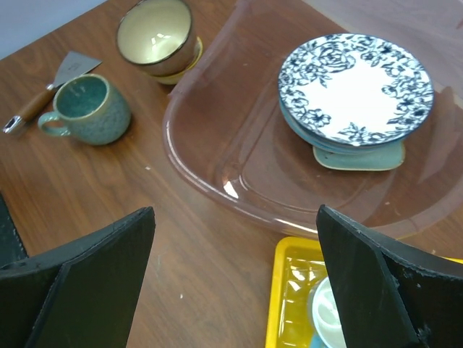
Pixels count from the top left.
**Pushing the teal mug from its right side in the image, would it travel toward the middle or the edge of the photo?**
the edge

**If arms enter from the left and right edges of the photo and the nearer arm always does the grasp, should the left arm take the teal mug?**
yes

